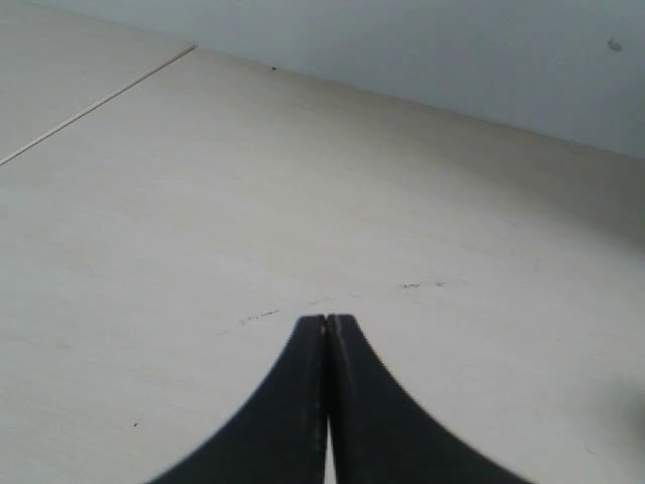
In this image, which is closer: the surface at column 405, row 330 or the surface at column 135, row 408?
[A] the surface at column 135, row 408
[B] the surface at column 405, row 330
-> A
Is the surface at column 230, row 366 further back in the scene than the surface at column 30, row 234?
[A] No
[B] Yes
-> A
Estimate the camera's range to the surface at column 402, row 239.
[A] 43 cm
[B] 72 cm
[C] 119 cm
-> A
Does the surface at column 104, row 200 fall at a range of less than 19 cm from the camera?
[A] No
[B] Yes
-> A
